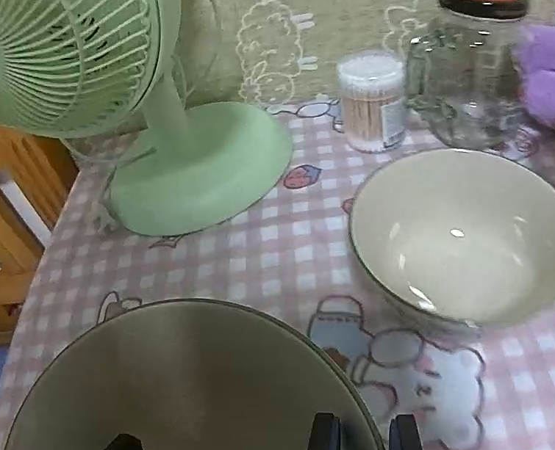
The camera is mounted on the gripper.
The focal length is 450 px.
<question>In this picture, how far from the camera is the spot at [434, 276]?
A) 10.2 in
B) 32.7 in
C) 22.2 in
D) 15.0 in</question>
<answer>A</answer>
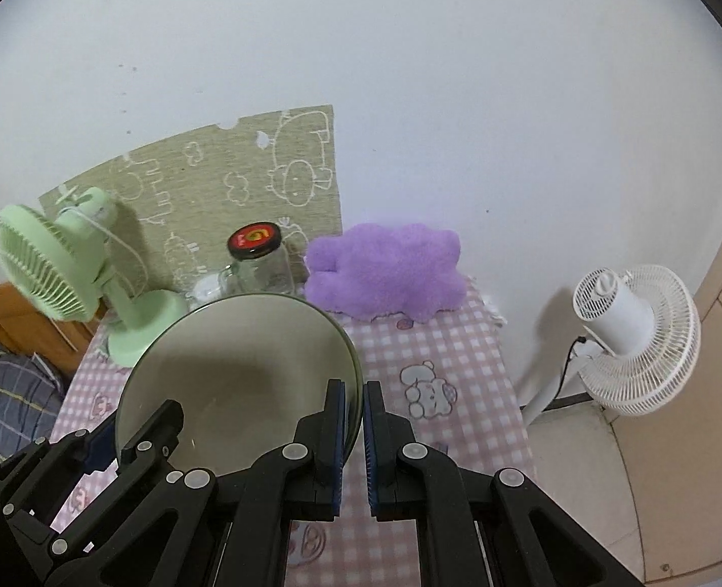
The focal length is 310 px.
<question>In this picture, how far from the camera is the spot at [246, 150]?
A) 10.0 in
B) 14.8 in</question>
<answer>B</answer>
